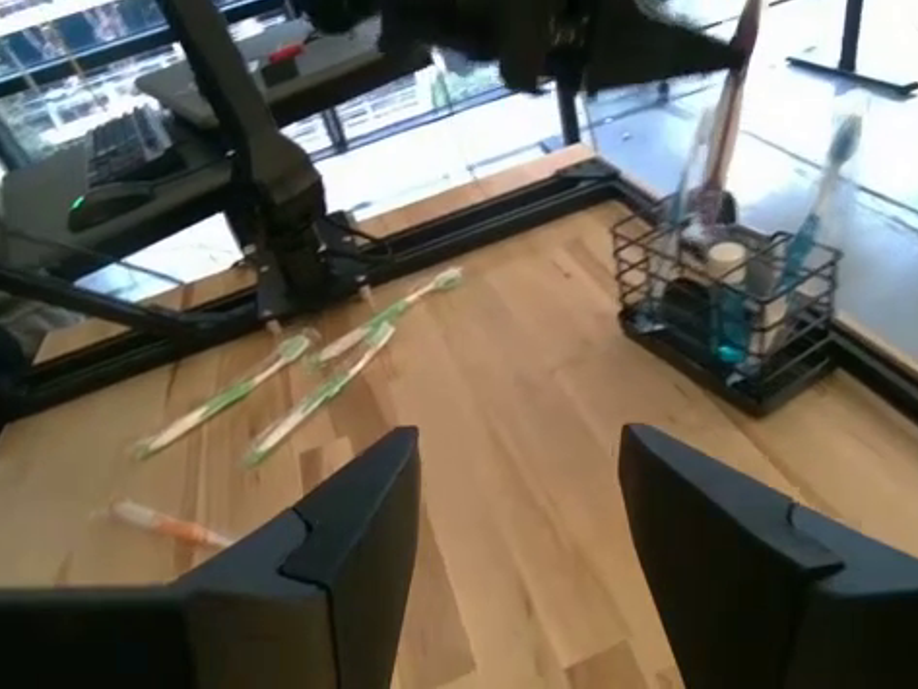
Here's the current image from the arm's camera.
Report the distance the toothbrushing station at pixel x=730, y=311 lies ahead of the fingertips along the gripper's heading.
32.5 centimeters

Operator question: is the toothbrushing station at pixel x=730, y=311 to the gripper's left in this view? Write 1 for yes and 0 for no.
0

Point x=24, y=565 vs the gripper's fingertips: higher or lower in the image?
lower

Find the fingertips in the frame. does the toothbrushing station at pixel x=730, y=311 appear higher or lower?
higher

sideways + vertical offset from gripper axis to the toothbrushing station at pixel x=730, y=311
17.2 centimeters right and 8.1 centimeters down

